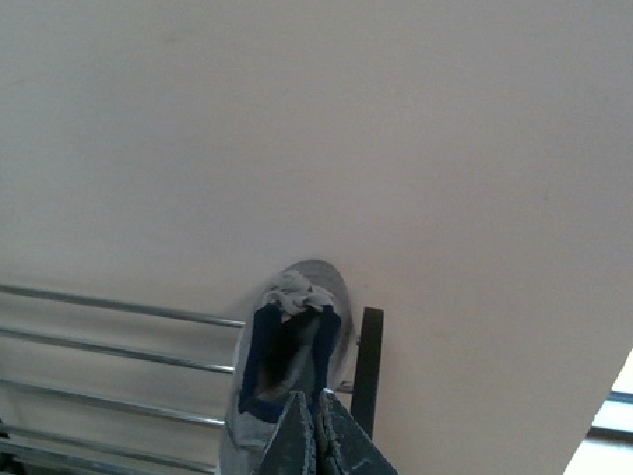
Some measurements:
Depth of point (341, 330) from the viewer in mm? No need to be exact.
Approximately 444 mm.
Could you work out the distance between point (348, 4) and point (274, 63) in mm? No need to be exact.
Best guess: 67 mm.
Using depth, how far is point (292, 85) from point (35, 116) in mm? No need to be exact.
Somewhere around 229 mm.
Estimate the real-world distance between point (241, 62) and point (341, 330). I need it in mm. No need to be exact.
Close to 223 mm.
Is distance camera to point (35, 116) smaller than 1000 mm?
yes
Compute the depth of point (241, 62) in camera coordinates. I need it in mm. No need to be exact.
I'd estimate 436 mm.
